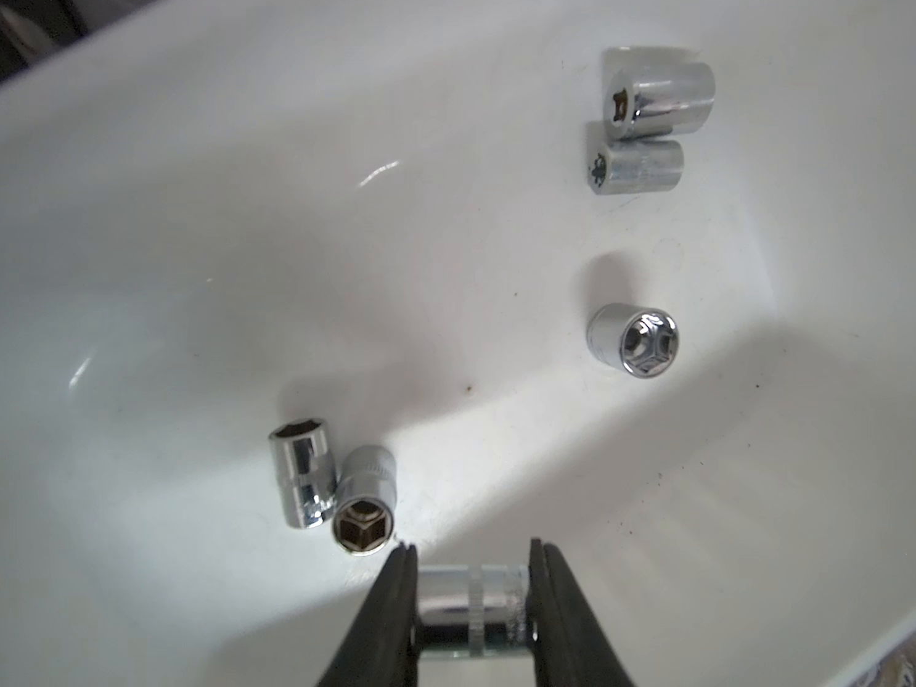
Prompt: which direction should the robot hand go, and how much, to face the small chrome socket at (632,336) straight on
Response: right 44 mm, up 34 mm

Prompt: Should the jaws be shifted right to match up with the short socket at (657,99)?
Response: yep

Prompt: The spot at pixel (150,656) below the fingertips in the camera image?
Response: yep

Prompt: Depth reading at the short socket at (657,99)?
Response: approx. 113 mm

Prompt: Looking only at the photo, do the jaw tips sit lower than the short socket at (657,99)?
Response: yep

